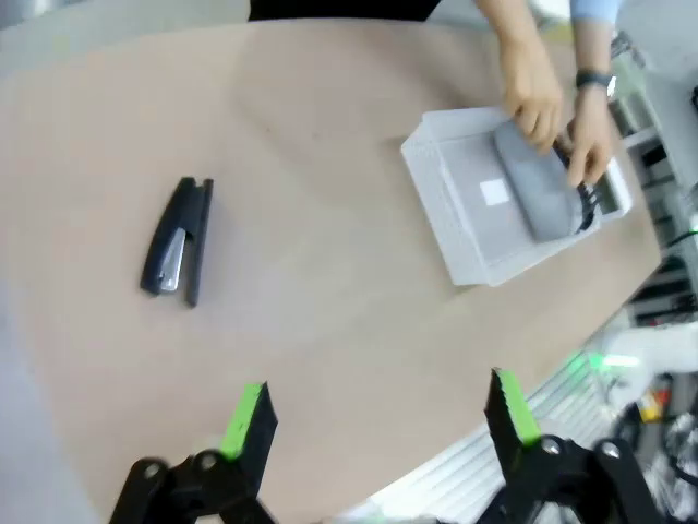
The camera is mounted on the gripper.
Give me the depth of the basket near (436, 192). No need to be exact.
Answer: 45 centimeters from the camera.
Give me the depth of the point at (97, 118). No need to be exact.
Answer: 35 centimeters from the camera.
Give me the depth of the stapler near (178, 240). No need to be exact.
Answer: 34 centimeters from the camera.
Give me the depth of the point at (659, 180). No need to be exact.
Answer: 144 centimeters from the camera.
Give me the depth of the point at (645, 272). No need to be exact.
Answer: 72 centimeters from the camera.
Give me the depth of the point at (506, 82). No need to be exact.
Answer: 43 centimeters from the camera.
